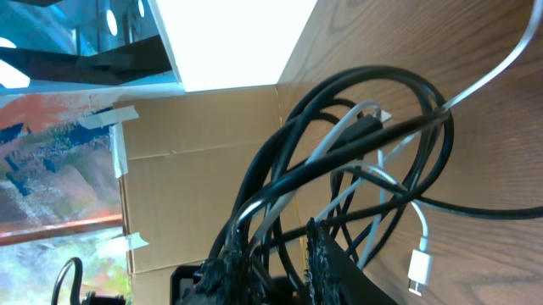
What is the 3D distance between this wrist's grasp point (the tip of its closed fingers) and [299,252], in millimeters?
1038

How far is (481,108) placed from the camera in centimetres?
28.3

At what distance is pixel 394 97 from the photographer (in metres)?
0.417

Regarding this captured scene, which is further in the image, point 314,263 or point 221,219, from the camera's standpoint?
point 221,219

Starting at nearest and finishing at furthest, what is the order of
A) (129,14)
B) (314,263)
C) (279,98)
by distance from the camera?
1. (314,263)
2. (129,14)
3. (279,98)

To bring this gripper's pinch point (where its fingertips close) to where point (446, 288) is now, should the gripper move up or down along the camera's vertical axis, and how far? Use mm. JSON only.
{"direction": "down", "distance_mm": 149}

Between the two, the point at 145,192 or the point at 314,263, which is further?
the point at 145,192

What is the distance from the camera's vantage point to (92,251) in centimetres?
89.3

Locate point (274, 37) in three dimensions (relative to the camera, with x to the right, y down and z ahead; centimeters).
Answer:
(1.6, -31.7, 76.7)

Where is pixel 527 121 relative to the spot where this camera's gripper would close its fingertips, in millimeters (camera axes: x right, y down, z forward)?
(232, -61, 149)

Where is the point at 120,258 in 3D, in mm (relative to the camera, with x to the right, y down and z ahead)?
(-491, 357, 901)

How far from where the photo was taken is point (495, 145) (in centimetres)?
27.5

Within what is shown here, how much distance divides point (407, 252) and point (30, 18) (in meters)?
0.924

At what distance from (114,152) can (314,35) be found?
0.766 meters

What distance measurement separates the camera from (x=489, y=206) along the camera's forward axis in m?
0.289

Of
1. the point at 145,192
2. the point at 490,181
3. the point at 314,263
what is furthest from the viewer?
the point at 145,192

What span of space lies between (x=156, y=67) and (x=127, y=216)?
517mm

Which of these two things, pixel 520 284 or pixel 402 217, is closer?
pixel 520 284

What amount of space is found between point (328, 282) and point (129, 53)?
94.3 centimetres

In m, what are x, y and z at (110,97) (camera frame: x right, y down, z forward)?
(-0.571, -0.192, 0.987)

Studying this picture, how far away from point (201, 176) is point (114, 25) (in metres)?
0.526

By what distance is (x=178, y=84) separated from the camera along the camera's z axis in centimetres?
102.5

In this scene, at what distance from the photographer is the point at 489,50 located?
268 millimetres

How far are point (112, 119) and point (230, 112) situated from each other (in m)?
0.419

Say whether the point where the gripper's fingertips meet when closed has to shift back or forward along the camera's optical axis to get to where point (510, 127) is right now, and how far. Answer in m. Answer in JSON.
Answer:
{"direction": "forward", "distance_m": 0.164}

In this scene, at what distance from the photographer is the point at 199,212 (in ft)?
3.159

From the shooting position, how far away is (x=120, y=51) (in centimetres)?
81.0
